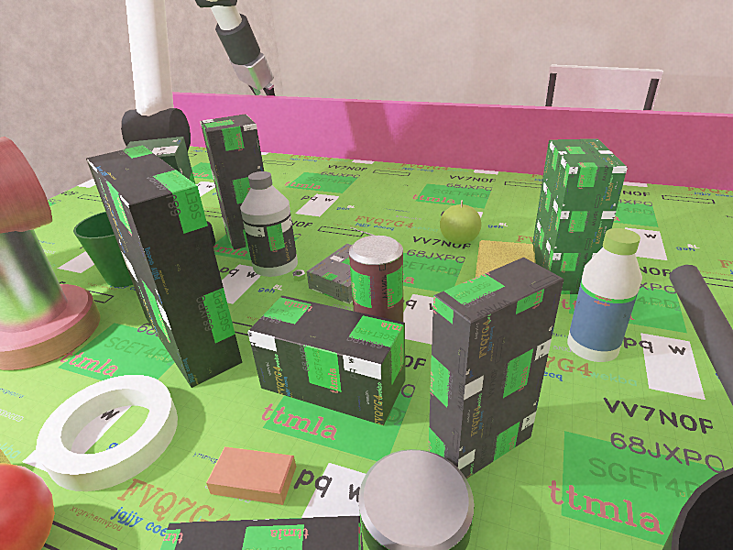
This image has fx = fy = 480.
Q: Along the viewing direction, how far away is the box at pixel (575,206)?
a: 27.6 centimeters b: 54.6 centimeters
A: b
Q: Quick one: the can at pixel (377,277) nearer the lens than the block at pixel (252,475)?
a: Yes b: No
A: b
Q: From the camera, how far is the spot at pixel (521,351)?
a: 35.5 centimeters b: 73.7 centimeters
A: a
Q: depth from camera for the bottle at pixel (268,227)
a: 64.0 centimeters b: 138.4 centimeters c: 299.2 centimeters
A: a
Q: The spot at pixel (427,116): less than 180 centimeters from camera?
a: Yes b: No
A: a
